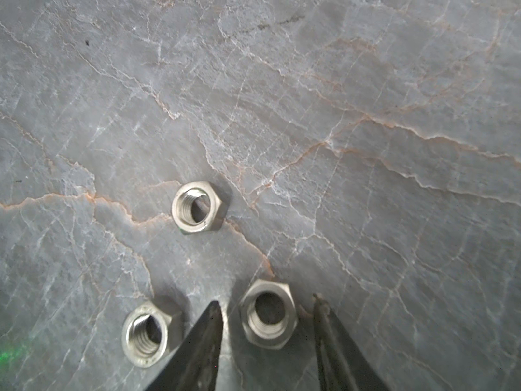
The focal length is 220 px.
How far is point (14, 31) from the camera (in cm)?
17.0
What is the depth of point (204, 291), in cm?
10.9
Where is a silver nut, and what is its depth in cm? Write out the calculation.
Pixel: (198, 208)
Edge pixels: (171, 210), (225, 203)
Span in the image = sqrt((225 - 171)**2 + (210 - 203)**2) = 54 px
Actual span ~ 2.6 cm
Distance from the camera = focal length * actual span / span in the image = 220 * 2.6 / 54 = 10.6 cm
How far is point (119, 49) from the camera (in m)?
0.149
